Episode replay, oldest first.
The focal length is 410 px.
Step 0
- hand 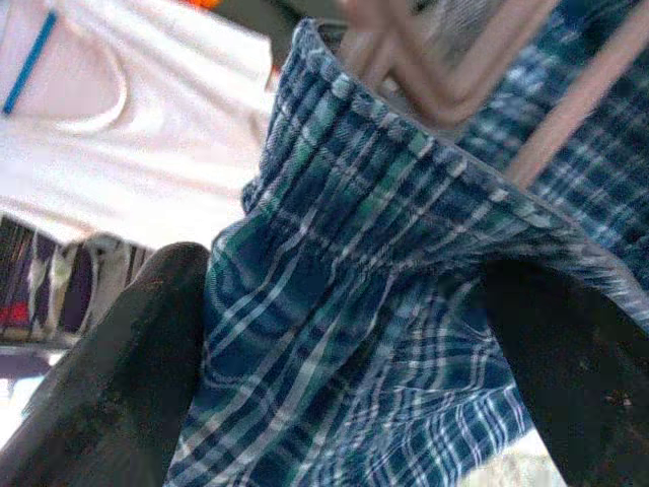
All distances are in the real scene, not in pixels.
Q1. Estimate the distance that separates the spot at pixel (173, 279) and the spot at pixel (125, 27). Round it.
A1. 61 cm

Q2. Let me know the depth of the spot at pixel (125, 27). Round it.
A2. 55 cm

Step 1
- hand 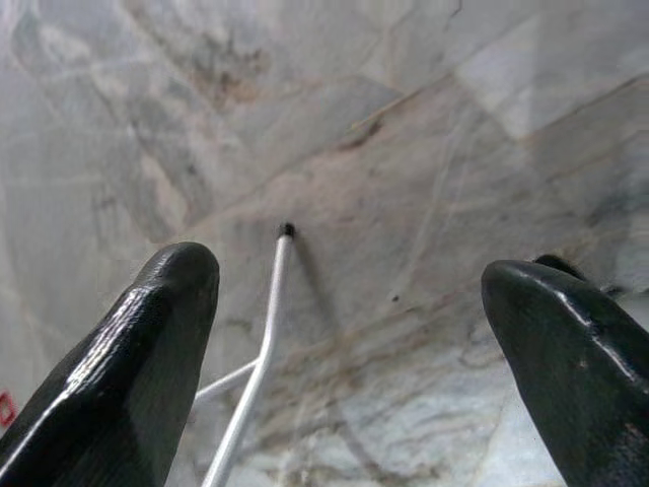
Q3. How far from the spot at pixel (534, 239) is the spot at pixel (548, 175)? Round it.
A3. 10 cm

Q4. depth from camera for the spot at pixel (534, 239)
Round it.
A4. 61 cm

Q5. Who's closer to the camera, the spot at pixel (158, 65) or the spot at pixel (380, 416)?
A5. the spot at pixel (380, 416)

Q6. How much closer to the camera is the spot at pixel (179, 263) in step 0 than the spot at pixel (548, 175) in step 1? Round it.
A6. 52 cm

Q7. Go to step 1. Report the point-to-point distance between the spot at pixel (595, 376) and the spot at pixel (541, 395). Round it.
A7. 2 cm

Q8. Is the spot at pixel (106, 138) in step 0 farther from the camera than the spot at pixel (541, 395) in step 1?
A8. yes

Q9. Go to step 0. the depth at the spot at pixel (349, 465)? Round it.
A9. 10 cm

